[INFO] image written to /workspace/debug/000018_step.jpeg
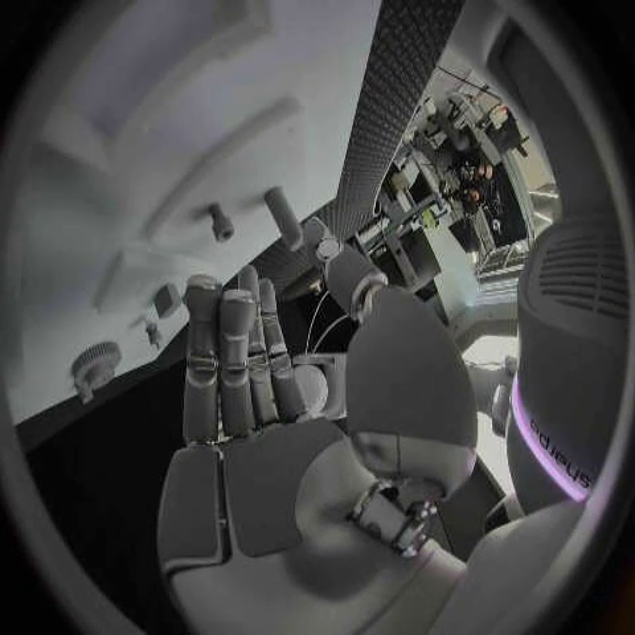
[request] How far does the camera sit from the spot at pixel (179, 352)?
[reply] ~355 mm
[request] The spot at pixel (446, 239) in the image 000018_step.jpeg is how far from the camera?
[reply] ~2393 mm
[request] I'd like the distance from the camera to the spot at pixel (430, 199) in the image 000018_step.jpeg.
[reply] ~967 mm
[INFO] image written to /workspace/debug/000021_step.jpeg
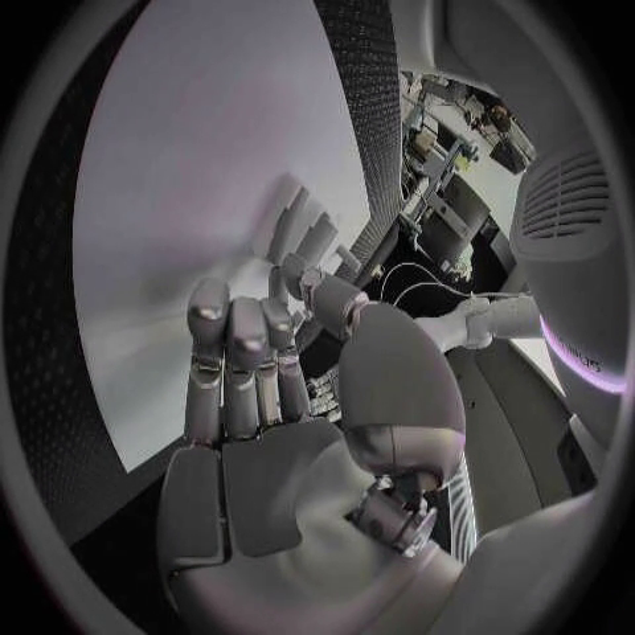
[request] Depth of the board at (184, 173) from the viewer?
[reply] ~59 mm
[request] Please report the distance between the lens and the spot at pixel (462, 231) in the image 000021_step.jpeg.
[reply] ~868 mm
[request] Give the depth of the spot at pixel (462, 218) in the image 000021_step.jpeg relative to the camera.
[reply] ~890 mm
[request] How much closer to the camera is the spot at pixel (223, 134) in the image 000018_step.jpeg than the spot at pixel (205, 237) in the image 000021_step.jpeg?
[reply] 26 mm
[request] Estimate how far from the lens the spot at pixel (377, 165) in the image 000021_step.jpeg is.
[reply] ~220 mm
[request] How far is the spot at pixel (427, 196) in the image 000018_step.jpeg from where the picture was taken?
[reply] ~1072 mm
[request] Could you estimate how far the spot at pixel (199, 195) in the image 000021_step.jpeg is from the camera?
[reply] ~72 mm
